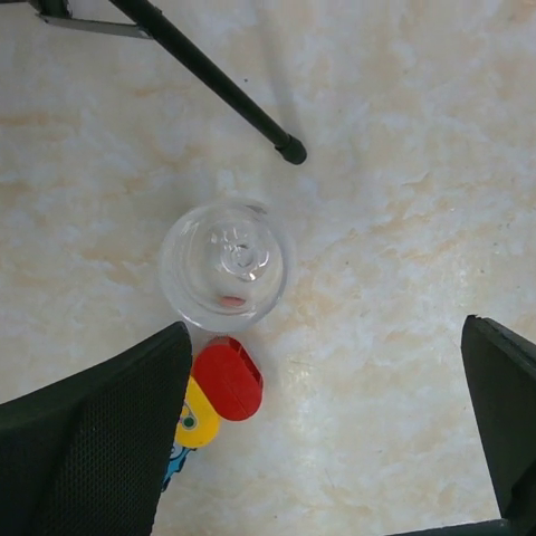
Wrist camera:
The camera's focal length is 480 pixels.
- lateral move to align with the tripod leg: 0.041 m to the left.
- axial distance tip to the tripod leg: 0.218 m.
